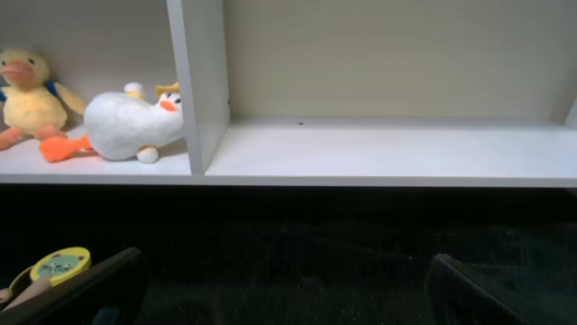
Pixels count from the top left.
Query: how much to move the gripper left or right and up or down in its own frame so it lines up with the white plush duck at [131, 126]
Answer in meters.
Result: 0.176 m left / 0.042 m down
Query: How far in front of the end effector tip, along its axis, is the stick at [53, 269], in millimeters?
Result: About 130 mm
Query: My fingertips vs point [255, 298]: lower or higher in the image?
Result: Higher
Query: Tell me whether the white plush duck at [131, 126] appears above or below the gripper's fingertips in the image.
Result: Above
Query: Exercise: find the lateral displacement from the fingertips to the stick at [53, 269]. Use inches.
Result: 9.3 in left
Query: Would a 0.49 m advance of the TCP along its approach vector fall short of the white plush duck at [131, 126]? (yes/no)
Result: No
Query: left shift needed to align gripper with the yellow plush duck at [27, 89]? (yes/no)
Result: Yes
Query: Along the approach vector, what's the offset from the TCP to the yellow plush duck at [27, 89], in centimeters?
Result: About 29.3 cm
